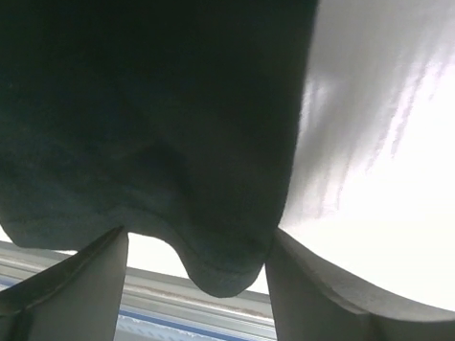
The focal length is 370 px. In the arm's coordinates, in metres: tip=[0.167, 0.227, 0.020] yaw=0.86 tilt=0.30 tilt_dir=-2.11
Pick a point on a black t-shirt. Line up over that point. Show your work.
Black t-shirt: at (83, 94)
Spot straight below the gripper: (193, 232)
Offset right in the image ~ -0.031 m
Offset up in the image ~ 0.063 m
Image right, in the arm's axes = (cos(yaw), sin(yaw)) = (cos(0.86), sin(0.86)) = (0.652, 0.758)
Image up, in the arm's axes = (-sin(yaw), cos(yaw)) = (-0.758, 0.652)
Move = offset right * image right + offset up * image up = -0.031 * (0.652, 0.758) + 0.063 * (-0.758, 0.652) = (-0.068, 0.018) m
Goal = tip + move = (0.167, 0.227) + (-0.068, 0.018) = (0.099, 0.245) m
Distance to move = sqrt((-0.068)**2 + 0.018**2) = 0.070 m
Lined up before moving (within 0.02 m)? 0.070 >= 0.02, so no
